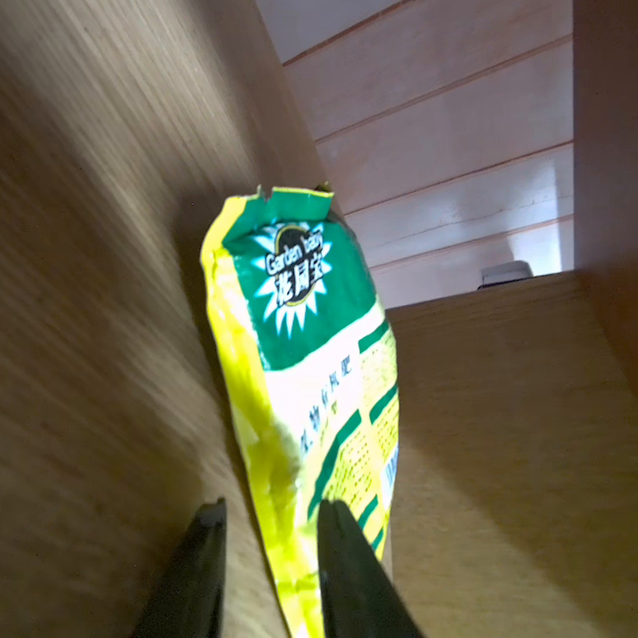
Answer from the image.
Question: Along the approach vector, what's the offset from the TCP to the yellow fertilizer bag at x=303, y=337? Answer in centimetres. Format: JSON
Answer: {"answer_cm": 3.6}

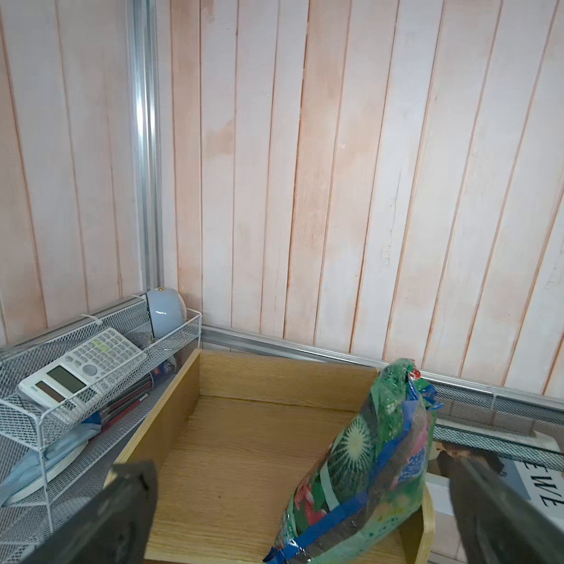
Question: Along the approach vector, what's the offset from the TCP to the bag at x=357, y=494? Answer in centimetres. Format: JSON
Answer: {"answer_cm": 9.6}

